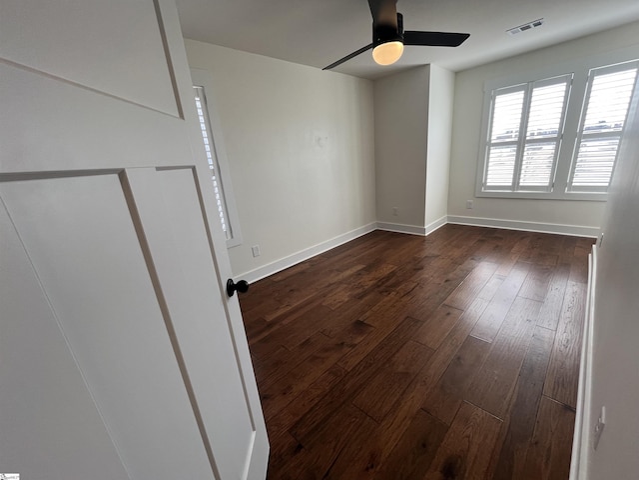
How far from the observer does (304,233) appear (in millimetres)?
3430

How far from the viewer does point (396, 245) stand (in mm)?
3695

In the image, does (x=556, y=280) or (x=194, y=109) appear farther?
(x=556, y=280)

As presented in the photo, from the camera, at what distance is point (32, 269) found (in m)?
0.31

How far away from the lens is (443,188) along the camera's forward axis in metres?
4.25

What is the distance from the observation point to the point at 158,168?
0.58 m

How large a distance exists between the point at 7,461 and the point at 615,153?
488cm

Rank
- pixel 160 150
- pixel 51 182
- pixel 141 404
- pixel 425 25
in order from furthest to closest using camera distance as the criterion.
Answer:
1. pixel 425 25
2. pixel 160 150
3. pixel 141 404
4. pixel 51 182

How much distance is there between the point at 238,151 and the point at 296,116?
35.9 inches

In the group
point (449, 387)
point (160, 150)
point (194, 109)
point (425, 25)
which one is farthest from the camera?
point (425, 25)

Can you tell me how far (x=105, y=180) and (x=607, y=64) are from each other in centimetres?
474

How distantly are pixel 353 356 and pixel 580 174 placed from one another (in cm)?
389

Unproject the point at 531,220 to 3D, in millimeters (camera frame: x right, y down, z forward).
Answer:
(3134, -288, 3736)

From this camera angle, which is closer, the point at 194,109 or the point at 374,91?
the point at 194,109

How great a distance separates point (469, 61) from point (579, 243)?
276 cm

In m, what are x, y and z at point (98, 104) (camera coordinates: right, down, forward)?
(-0.37, -0.23, 0.42)

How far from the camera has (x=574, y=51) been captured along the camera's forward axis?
301 centimetres

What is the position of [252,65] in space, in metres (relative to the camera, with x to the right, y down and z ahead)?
(-0.69, -1.78, 2.59)

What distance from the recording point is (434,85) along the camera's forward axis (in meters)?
3.48

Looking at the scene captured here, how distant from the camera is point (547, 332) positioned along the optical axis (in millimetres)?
1770

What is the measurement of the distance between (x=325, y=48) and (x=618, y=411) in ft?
10.5

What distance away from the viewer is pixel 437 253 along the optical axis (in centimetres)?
328

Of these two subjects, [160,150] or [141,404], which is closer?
[141,404]
